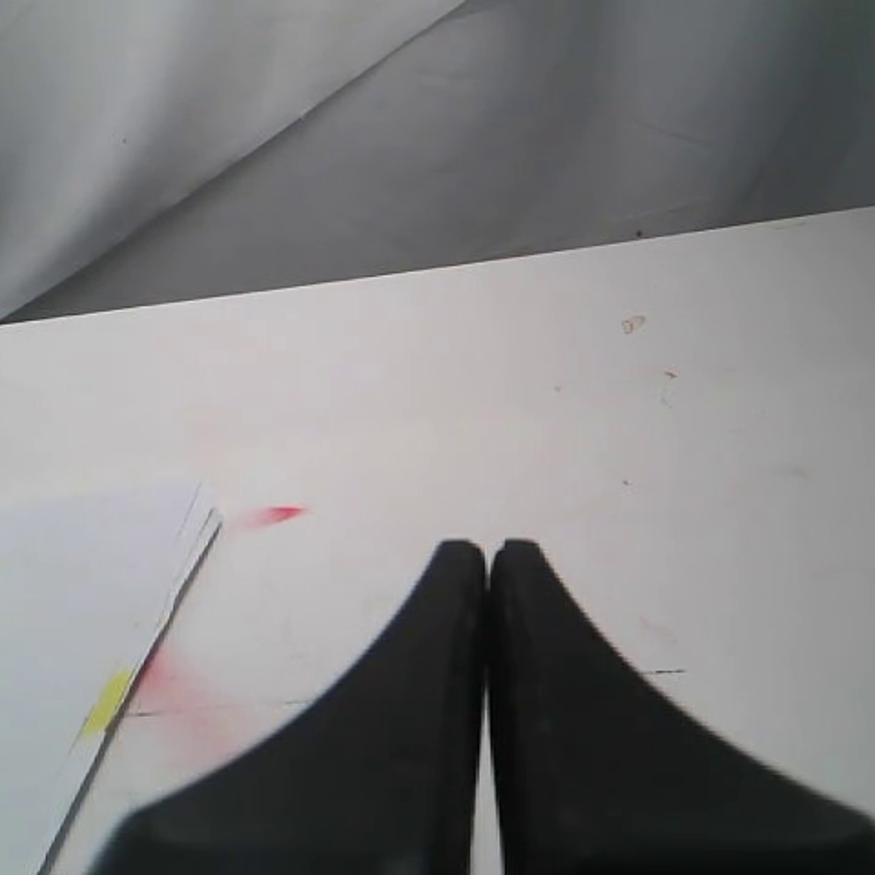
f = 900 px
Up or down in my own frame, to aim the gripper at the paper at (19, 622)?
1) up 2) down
2)
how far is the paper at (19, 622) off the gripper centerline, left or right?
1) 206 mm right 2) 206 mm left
2)
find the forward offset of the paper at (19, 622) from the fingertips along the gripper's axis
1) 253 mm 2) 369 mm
1)
